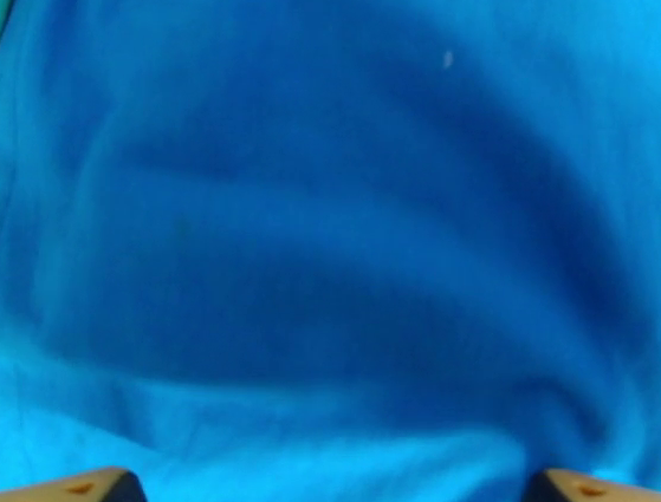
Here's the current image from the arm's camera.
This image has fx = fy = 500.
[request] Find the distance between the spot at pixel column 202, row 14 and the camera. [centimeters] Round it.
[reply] approx. 8 centimeters
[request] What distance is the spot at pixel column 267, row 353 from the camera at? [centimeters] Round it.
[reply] approx. 10 centimeters
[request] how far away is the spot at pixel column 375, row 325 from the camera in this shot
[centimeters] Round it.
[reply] approx. 9 centimeters
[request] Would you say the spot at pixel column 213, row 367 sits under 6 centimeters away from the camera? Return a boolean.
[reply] false
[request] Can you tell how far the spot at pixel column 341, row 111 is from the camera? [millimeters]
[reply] approx. 86 millimeters
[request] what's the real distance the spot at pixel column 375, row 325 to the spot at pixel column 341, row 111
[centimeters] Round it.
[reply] approx. 4 centimeters
